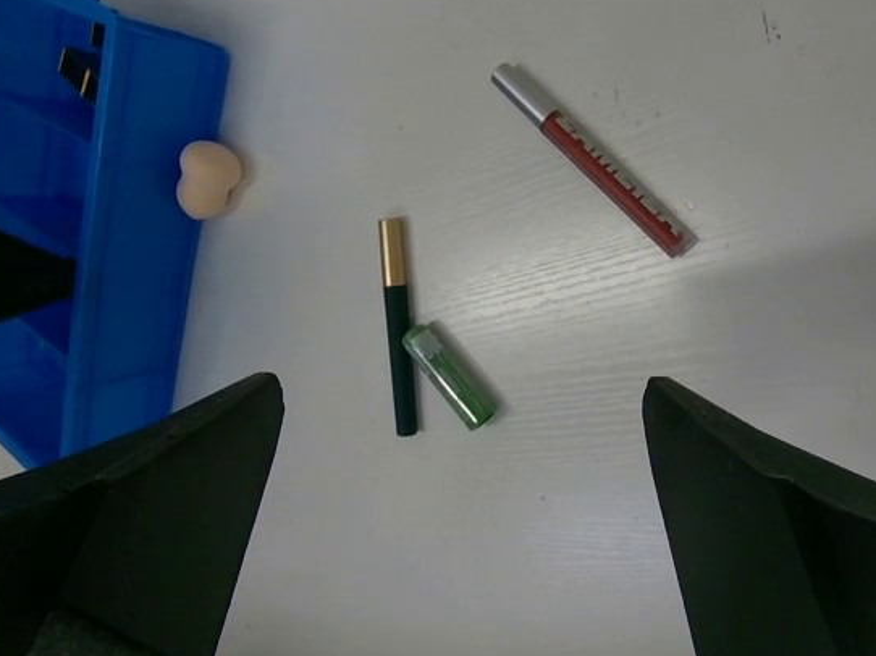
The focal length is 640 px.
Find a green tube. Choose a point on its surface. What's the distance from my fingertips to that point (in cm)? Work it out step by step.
Where the fingertips would meet: at (459, 388), depth ≈ 14.9 cm
Green tube: at (443, 367), depth ≈ 35.9 cm
Forward = object depth − fingertip depth = 35.9 − 14.9 = 21.0 cm
Right of the fingertips ≈ -1.7 cm
Down from the fingertips ≈ 1.5 cm
Distance = √(forward² + right² + down²) = √(21.0² + (-1.7)² + 1.5²) = 21.1 cm
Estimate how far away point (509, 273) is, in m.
0.346
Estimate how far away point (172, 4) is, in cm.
45.6
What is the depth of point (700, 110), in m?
0.289
